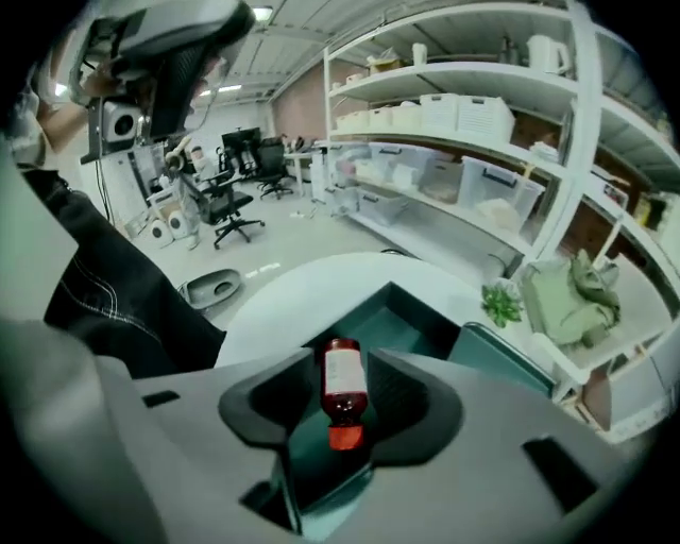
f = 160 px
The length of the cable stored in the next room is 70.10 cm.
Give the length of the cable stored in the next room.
70.10 cm
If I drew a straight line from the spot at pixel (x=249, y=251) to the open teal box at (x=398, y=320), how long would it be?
I get 173.3cm.
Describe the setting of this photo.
An office or workshop with storage shelves
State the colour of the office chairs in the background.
The office chairs are black.
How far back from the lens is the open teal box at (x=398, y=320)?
Depth: 23.1cm.
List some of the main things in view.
Bottle, open box, table, shelves, plastic bins, office chairs, plant
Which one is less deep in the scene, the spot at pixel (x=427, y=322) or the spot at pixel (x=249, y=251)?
Should be the spot at pixel (x=427, y=322).
